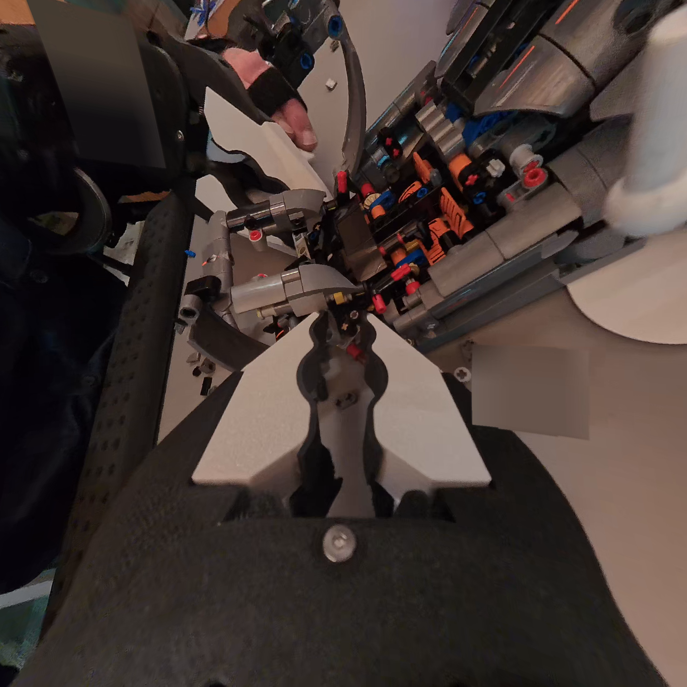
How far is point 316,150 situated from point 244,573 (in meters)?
0.312

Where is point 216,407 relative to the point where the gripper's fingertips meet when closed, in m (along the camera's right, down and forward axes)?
(-0.036, 0.033, -0.072)

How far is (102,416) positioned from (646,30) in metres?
0.424

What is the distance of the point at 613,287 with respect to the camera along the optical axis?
0.119 metres

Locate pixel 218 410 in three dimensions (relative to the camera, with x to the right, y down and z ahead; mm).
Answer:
(-35, 19, 80)

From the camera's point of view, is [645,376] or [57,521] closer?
[645,376]

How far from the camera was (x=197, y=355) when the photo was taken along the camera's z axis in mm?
267

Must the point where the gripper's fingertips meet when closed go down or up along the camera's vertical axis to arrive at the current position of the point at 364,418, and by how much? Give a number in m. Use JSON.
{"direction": "down", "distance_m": 0.058}

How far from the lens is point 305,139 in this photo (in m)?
0.203

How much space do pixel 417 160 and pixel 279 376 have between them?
117 mm

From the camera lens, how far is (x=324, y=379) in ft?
0.609

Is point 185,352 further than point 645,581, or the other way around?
point 185,352

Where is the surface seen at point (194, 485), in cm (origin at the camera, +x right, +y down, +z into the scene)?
(-3.2, 3.0, 6.2)

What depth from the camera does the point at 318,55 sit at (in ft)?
1.057

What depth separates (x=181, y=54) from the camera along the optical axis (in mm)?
166

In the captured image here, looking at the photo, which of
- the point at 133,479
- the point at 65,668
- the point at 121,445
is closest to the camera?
the point at 65,668

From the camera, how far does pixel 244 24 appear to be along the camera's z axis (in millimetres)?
401

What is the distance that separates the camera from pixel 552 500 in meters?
0.060

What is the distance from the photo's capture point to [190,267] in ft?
1.106

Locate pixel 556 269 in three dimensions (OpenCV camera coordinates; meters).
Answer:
(0.087, -0.030, 0.117)

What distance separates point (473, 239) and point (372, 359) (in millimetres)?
61

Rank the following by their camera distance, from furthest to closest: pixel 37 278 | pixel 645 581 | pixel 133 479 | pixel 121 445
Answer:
pixel 37 278, pixel 121 445, pixel 645 581, pixel 133 479

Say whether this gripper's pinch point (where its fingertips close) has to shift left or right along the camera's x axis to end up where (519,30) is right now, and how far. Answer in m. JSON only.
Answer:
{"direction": "right", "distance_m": 0.059}

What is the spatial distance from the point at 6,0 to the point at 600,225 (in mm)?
472

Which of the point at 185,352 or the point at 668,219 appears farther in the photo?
the point at 185,352

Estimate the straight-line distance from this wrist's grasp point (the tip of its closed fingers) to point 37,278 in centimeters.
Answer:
34.6

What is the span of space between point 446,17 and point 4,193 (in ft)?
1.349
